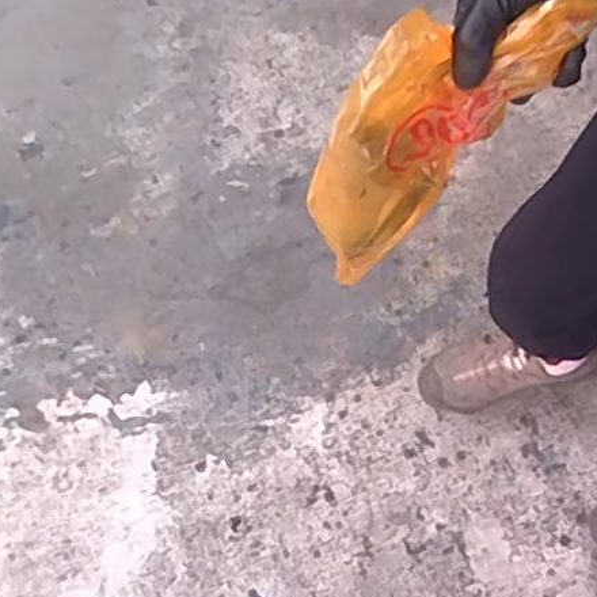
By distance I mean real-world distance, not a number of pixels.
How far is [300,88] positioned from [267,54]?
0.425ft

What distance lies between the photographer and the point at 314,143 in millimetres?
1465

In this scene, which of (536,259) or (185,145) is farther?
(185,145)

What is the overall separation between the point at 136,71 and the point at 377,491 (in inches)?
38.75

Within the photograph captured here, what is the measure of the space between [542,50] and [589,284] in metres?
0.26

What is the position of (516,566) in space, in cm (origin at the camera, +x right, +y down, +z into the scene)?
(32.4, 39.9, 108.4)

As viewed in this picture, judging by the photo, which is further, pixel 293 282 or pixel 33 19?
pixel 33 19

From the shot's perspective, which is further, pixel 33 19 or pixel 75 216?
pixel 33 19

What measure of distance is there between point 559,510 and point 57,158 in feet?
3.64

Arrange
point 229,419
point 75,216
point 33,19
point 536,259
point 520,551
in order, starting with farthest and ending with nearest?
point 33,19, point 75,216, point 229,419, point 520,551, point 536,259

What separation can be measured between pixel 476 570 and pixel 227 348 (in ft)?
1.78

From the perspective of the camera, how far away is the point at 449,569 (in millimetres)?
1094

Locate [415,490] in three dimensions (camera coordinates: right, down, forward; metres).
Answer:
(0.184, 0.300, 1.157)

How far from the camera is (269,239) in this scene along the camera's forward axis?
4.568 feet

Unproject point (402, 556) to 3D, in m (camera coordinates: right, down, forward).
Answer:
(0.156, 0.387, 1.110)

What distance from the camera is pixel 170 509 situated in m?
1.19

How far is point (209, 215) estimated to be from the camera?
142.1 cm

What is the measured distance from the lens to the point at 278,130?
147.8cm

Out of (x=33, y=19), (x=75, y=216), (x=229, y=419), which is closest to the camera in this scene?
(x=229, y=419)

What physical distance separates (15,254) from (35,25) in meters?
0.55

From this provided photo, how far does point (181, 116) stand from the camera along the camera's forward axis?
1529 millimetres

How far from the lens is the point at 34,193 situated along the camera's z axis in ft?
4.88

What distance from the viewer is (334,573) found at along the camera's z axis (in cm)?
111.2
